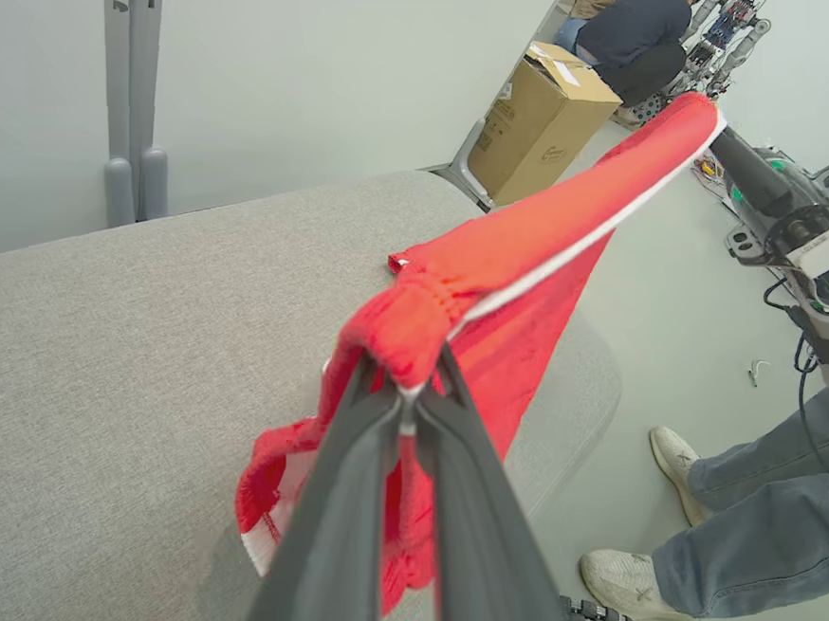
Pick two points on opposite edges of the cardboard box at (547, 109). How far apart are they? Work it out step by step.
Physical size ≈ 42.7 cm
Edge pixels: (485, 190), (583, 63)
Size in the image = √((583 − 485)² + (190 − 63)²) = 160 px
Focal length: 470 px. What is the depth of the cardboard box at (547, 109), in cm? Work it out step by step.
Depth = focal length × physical size ÷ size in the image = 470 × 42.7 ÷ 160 = 125.4 cm
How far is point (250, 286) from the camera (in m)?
0.459
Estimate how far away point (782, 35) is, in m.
2.366
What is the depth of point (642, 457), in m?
1.075
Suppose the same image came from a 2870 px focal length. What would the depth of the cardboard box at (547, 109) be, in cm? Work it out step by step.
Depth = focal length × physical size ÷ size in the image = 2870 × 42.7 ÷ 160 = 765.9 cm
